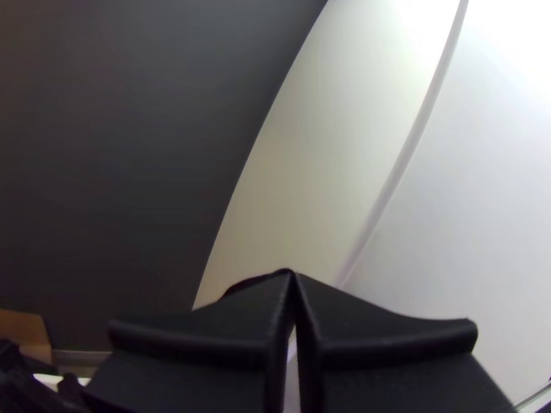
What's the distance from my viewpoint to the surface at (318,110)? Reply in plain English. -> Close to 28.5 in.
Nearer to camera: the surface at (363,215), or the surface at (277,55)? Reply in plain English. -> Pretty sure it's the surface at (363,215).
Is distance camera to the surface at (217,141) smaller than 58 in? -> yep
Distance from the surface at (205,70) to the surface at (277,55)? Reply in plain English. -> That's roughly 10.2 in.
